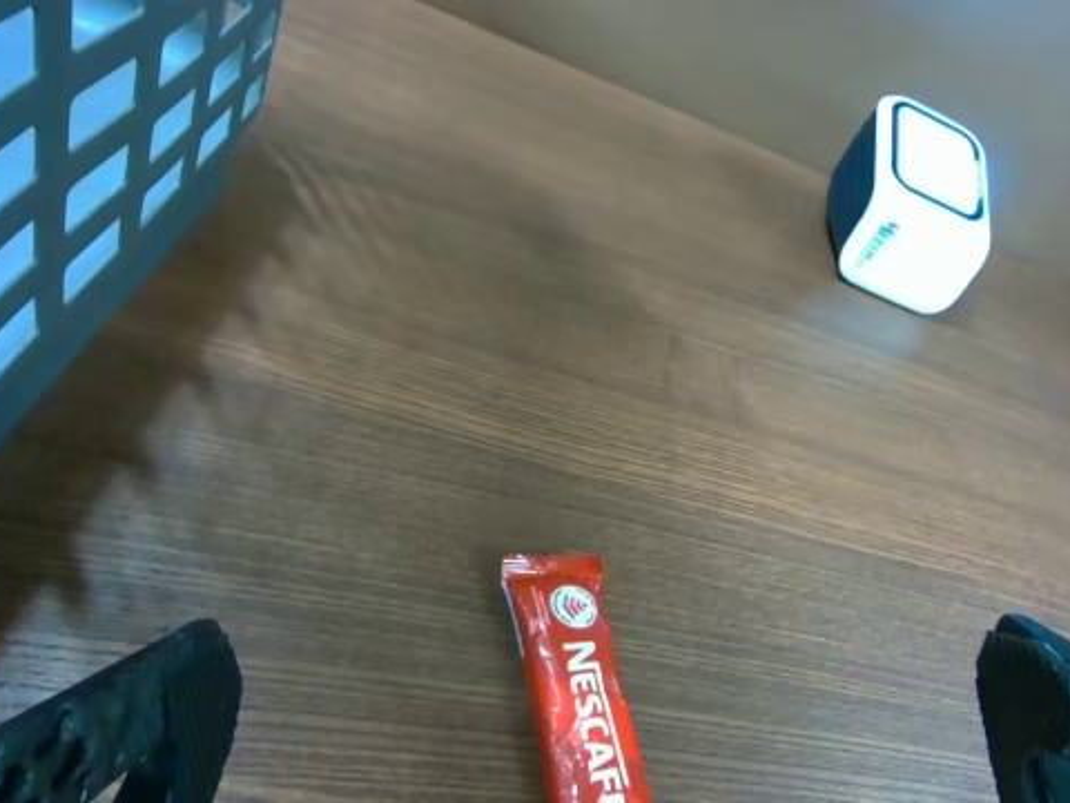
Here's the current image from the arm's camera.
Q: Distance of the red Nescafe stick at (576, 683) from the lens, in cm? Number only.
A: 20.2
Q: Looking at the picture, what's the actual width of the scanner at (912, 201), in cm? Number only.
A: 12.2
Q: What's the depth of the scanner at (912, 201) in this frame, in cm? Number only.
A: 44.1
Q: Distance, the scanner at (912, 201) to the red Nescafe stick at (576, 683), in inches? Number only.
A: 14.5
